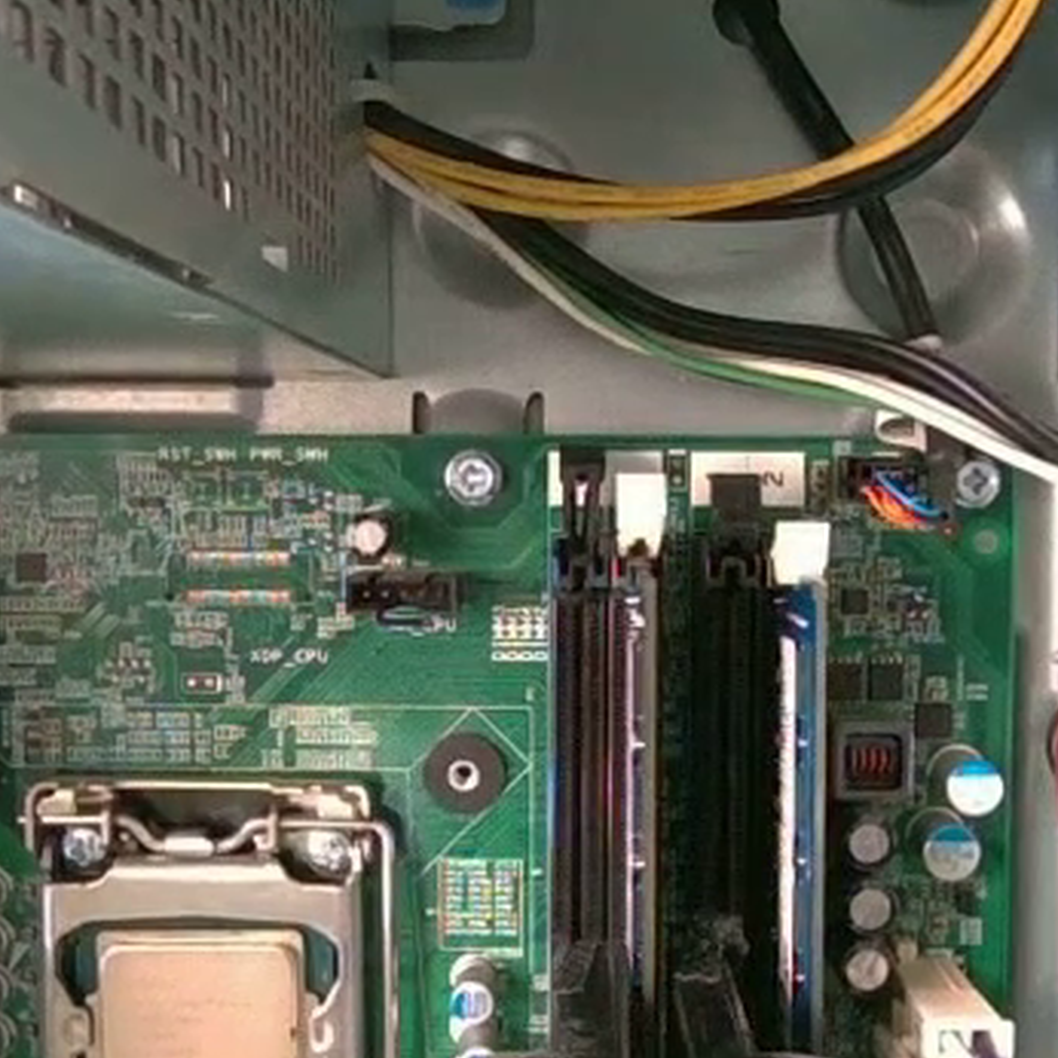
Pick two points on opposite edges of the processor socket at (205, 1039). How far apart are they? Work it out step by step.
True span ≈ 3.1 cm
Edges: (93, 1039), (307, 1039)
Span in the image = 307 - 93 = 214 px
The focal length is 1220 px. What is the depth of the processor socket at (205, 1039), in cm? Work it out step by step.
Depth = focal length × true span / span in the image = 1220 × 3.1 / 214 = 17.7 cm
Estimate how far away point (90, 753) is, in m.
0.18
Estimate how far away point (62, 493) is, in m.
0.18
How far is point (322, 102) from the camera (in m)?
0.14
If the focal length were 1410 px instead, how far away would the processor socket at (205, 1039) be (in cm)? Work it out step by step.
Depth = focal length × true span / span in the image = 1410 × 3.1 / 214 = 20.4 cm
